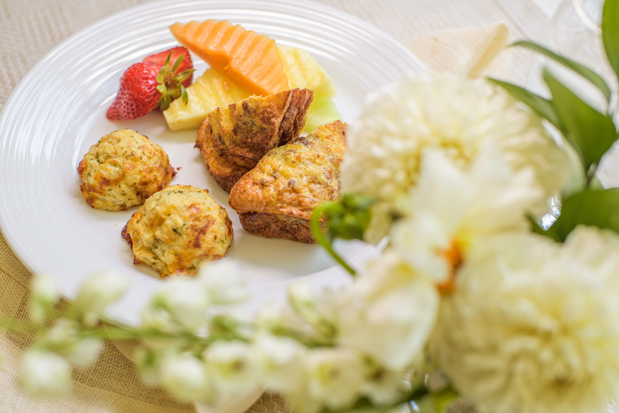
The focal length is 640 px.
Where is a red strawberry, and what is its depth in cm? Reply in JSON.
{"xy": [152, 85], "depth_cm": 35.0}
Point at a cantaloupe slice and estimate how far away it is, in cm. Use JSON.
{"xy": [235, 54], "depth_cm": 35.6}
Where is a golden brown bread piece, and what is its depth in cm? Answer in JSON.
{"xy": [291, 184], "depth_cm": 30.6}
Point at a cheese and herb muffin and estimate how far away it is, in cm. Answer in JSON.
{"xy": [179, 231], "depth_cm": 29.1}
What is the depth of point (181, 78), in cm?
35.9
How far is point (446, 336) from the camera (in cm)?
17.1
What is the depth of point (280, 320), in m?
0.175
